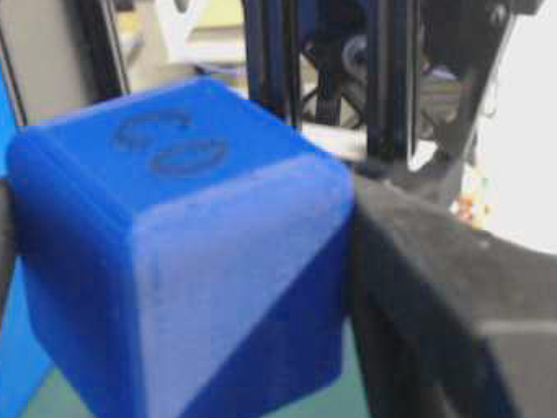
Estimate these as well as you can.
Question: Find the distance between pixel (378, 20) and the camera. Answer in millimeters. Number only.
Answer: 246

Question: Camera-wise, pixel (499, 255) or pixel (348, 304), which is closer?
Answer: pixel (499, 255)

Question: How far from the camera would you say pixel (466, 265) is? Answer in millimeters. Number only.
Answer: 114

Question: the depth at pixel (26, 405)? Answer in millimeters. Number only.
Answer: 705

